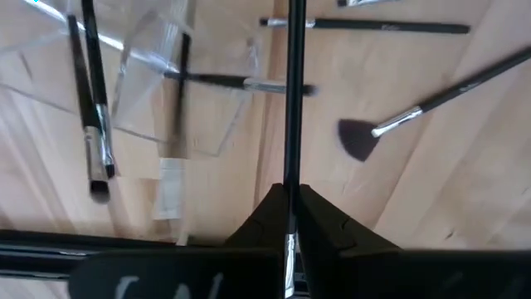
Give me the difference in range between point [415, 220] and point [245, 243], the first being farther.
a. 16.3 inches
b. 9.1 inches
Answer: b
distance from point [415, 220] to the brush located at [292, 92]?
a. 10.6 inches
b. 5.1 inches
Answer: a
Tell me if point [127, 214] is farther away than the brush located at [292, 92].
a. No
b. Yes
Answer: b
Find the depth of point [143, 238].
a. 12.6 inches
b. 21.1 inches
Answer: a
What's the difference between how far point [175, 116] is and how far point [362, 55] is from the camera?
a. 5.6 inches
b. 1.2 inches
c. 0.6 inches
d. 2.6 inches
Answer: b
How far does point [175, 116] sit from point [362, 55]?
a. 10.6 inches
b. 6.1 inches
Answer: b
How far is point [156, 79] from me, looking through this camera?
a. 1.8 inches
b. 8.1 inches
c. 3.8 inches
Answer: b
